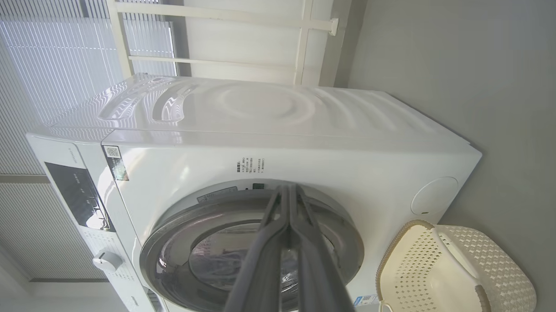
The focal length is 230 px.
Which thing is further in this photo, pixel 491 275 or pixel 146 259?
pixel 146 259

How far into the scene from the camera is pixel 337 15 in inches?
45.41

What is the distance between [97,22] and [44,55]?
0.362 m

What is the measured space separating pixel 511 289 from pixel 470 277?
8.0 cm

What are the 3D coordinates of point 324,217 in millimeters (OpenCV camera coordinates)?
(84, 114, 403)

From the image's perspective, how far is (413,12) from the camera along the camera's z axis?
702mm

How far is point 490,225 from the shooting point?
0.424 meters

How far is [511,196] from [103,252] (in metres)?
0.889

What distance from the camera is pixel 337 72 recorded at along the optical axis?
113.6cm

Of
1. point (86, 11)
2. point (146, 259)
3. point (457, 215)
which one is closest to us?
point (146, 259)

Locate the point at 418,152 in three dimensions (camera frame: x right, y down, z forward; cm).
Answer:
(26.6, -0.7, 41.7)

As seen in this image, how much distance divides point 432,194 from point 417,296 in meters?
0.301

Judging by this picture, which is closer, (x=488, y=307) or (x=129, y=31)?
(x=488, y=307)

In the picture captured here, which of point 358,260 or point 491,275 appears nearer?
point 491,275

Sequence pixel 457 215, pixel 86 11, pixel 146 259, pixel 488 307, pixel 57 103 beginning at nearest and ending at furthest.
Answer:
pixel 488 307 → pixel 146 259 → pixel 457 215 → pixel 86 11 → pixel 57 103

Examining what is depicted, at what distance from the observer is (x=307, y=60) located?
4.262 feet

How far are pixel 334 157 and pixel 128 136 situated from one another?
1.161 feet

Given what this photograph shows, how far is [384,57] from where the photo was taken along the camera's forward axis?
2.783ft

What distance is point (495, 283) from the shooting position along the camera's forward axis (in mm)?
312

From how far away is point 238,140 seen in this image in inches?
15.11

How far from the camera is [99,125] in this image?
0.410 m

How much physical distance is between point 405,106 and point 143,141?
0.699 metres

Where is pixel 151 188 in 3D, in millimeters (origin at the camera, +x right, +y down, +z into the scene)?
(-227, 59, 398)
